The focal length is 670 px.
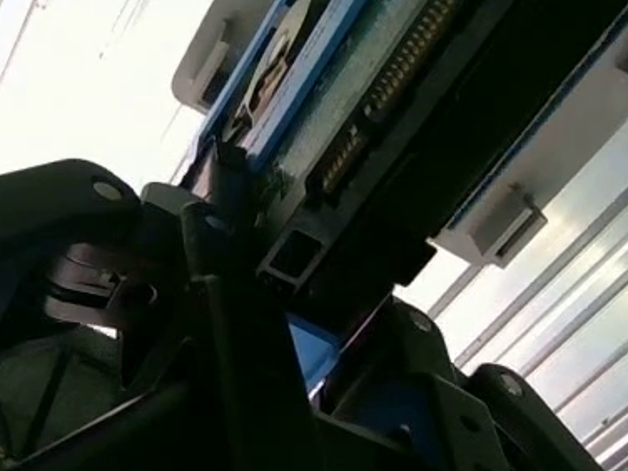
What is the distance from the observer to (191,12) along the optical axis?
1.059 ft

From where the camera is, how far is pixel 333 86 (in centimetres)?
12.3

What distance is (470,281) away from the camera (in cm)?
41.1

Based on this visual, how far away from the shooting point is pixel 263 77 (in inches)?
7.13

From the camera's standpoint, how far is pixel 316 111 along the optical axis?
12.6 cm

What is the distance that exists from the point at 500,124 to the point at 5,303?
78 mm

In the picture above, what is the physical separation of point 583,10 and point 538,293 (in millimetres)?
341

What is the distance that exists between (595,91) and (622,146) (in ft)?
0.142

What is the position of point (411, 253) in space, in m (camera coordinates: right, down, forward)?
(0.016, 0.003, 0.114)

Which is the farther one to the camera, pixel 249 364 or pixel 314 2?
pixel 314 2

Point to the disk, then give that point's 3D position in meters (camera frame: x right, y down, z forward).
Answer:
(408, 40), at (0.014, -0.029, 0.103)

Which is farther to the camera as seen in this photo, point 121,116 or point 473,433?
point 121,116

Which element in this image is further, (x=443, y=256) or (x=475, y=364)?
(x=475, y=364)

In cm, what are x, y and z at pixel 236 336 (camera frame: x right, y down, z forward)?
(-1.0, 1.3, 8.6)

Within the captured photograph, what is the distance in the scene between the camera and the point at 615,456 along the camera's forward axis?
49.2cm

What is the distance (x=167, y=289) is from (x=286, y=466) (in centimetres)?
4.8

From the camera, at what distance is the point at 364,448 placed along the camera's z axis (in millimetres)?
88

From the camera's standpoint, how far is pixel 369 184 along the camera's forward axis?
108 mm
